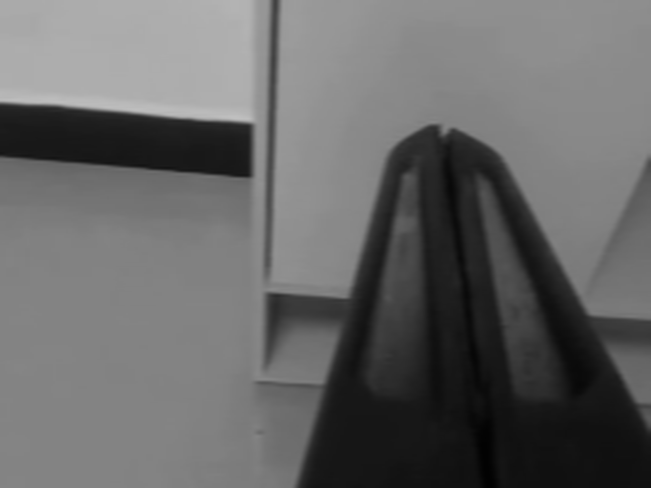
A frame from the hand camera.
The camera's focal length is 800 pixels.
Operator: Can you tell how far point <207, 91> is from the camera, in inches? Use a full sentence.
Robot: The estimated depth of point <207, 91> from the camera is 35.7 inches.
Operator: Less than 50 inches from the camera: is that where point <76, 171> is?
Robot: yes
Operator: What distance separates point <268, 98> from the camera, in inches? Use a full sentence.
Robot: In this image, the depth of point <268, 98> is roughly 20.2 inches.
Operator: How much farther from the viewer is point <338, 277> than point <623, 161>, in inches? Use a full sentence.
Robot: The offset in depth of point <338, 277> relative to point <623, 161> is 3.9 inches.
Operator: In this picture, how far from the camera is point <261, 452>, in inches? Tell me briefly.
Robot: Point <261, 452> sits 30.6 inches from the camera.
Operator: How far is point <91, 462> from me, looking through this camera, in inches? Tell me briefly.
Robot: Point <91, 462> has a depth from the camera of 30.0 inches.
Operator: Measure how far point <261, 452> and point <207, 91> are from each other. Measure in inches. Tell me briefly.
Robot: The Euclidean distance from point <261, 452> to point <207, 91> measures 15.8 inches.
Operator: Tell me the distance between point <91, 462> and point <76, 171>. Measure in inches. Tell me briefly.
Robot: The distance separating point <91, 462> and point <76, 171> is roughly 14.6 inches.
